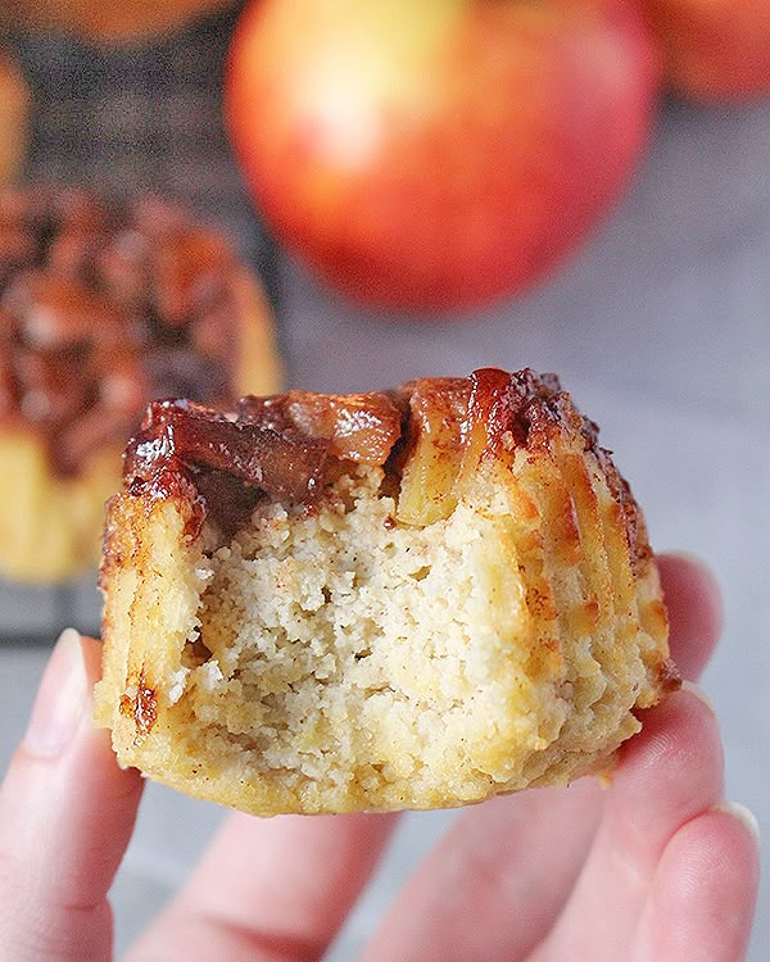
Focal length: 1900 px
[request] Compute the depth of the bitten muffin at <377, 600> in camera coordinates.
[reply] ~209 millimetres
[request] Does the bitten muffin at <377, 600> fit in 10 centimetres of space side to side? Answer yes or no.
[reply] yes
